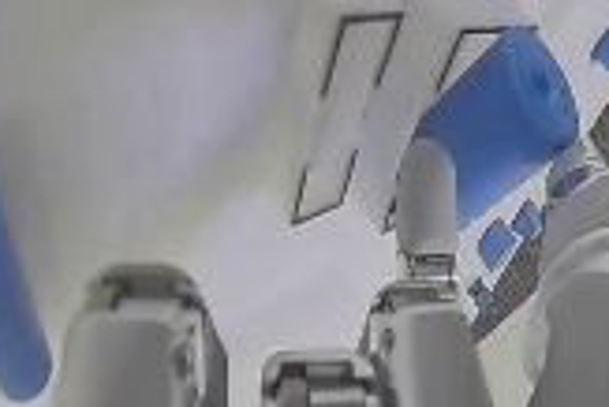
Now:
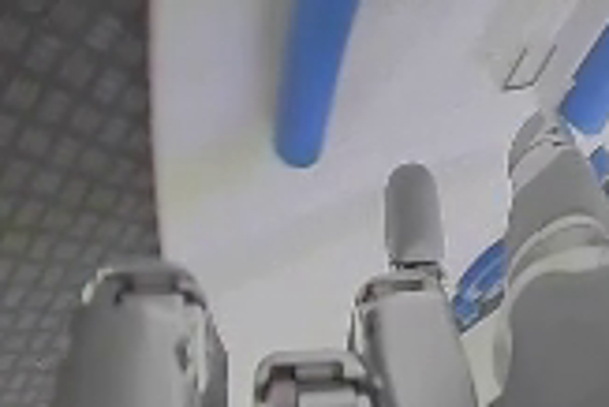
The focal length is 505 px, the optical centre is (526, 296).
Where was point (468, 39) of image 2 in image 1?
[242, 171]
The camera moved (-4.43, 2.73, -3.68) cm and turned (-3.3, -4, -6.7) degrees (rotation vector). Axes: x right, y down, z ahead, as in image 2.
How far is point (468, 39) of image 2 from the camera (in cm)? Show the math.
Same point in image 1: (242, 171)
Lens distortion: too large to triangulate
Depth: about 16.1 cm
